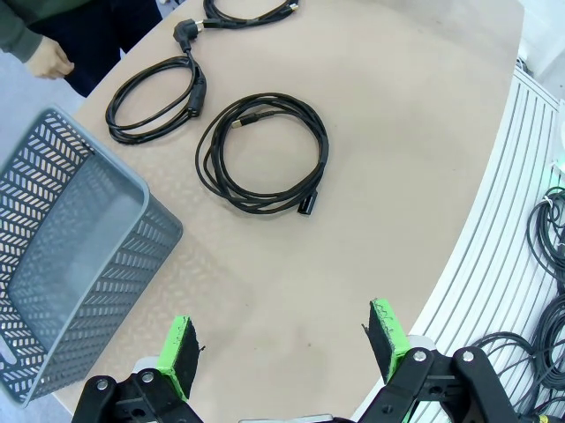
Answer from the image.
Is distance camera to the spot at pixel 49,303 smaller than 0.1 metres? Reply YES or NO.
NO
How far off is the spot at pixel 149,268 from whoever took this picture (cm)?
35.0 centimetres
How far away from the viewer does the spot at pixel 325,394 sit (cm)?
33.5 centimetres
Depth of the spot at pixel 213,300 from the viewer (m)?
0.365 metres
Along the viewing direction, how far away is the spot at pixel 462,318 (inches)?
19.3 inches
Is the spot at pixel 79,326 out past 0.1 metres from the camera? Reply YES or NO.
YES
